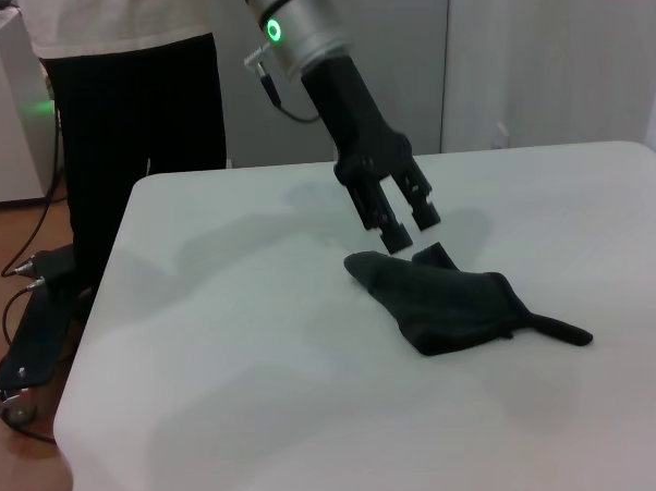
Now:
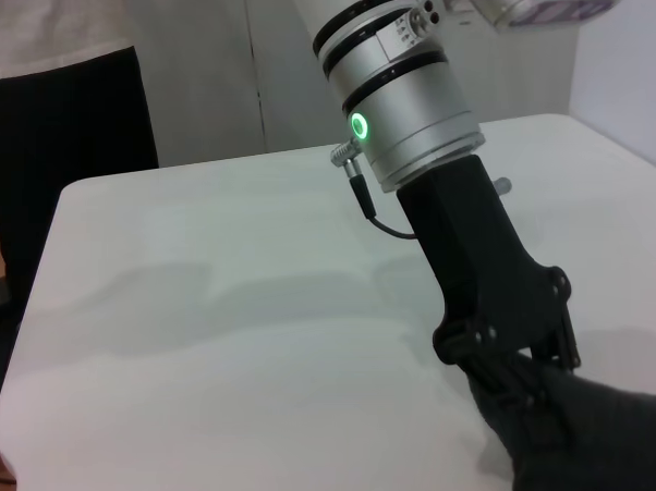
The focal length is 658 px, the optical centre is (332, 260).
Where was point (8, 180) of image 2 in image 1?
[82, 154]
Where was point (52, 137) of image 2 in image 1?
[127, 117]
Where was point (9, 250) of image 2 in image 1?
[78, 222]
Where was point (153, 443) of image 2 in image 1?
[199, 455]
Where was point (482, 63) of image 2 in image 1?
[561, 72]
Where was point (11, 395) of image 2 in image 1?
[71, 390]
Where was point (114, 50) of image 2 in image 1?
[193, 36]
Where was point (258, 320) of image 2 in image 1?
[310, 337]
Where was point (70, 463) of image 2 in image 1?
[121, 465]
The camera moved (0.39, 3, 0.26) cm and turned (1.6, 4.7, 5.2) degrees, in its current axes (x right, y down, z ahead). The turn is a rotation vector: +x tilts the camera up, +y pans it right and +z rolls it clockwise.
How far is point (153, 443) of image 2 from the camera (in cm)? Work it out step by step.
In image 1: (199, 455)
Lens distortion: small
With the camera's turn undone = (199, 455) rotated by (-1.6, -4.7, -5.2) degrees = (160, 493)
Shift in y = 493 − 443 = 50 px
Pixels from centre = 493 − 260 = 233 px
Depth = (focal length × move down − pixels from centre × move ahead) ÷ shift = (658 × 3 − 233 × 0.26) ÷ 50 = (1974 − 60.58) ÷ 50 = 1913.42 ÷ 50 = 38.3 cm
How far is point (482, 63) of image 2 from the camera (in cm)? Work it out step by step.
In image 1: (561, 72)
Lens distortion: small
With the camera's turn undone = (561, 72) rotated by (-1.6, -4.7, -5.2) degrees = (484, 79)
Shift in y = 79 − 63 = 16 px
Pixels from centre = 79 − 260 = -181 px
Depth = (focal length × move down − pixels from centre × move ahead) ÷ shift = (658 × 3 − (-181) × 0.26) ÷ 16 = (1974 − (-47.06)) ÷ 16 = 2021.06 ÷ 16 = 126.3 cm
